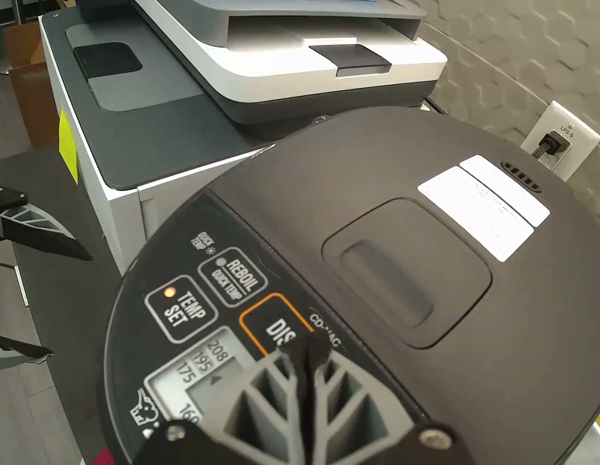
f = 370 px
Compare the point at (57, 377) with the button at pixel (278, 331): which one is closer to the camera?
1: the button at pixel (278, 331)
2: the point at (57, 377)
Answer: 1
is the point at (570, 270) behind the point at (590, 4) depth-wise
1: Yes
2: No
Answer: 2
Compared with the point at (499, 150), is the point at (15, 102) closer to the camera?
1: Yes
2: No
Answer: 2
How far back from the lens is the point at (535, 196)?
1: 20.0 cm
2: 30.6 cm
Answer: 1
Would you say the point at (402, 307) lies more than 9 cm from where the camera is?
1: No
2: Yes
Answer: 2
